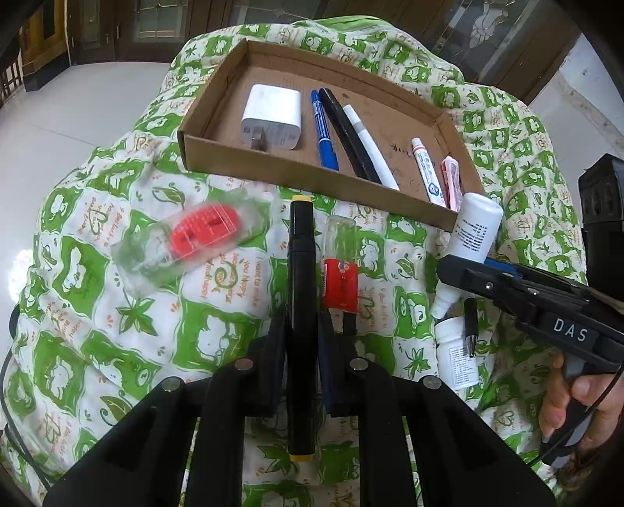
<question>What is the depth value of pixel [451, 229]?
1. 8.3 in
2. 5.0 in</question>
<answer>1</answer>
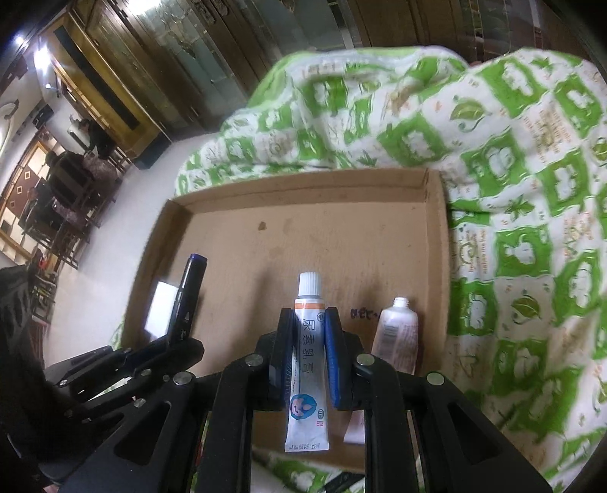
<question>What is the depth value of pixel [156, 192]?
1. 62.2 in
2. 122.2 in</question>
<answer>1</answer>
